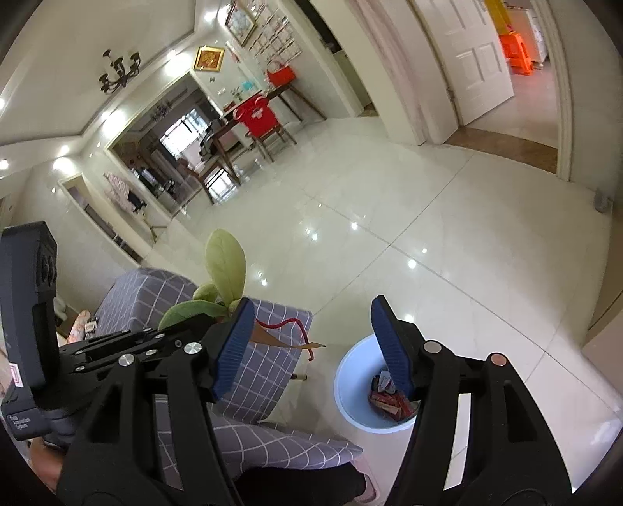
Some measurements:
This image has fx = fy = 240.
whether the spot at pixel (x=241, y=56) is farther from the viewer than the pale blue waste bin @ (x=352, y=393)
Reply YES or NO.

YES

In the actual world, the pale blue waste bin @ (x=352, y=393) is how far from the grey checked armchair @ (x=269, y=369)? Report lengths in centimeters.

approx. 24.7cm

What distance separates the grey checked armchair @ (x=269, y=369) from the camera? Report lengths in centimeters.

approx. 41.0cm

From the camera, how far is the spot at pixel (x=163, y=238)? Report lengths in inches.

approx. 134.6in

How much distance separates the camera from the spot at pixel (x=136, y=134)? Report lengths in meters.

approx. 3.614m

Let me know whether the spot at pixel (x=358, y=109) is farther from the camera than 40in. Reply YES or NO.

YES

